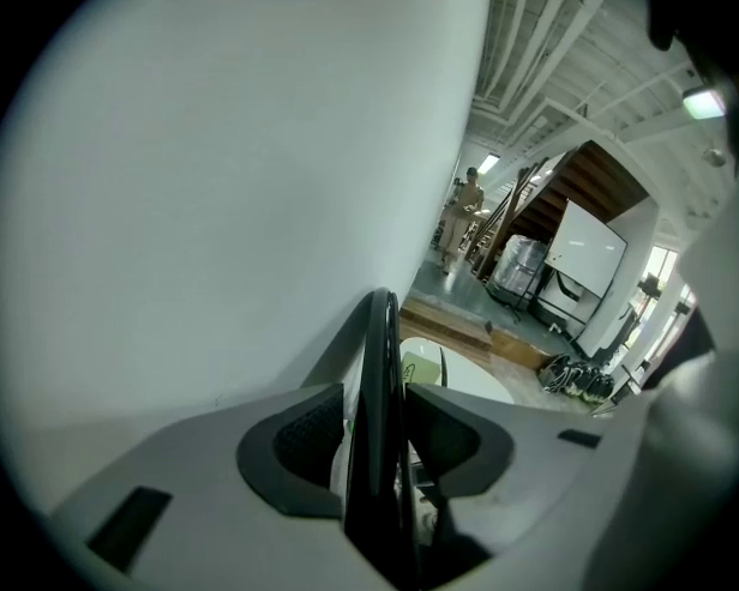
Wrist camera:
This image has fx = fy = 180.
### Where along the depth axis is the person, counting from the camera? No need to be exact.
2.6 m

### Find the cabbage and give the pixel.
Not in frame

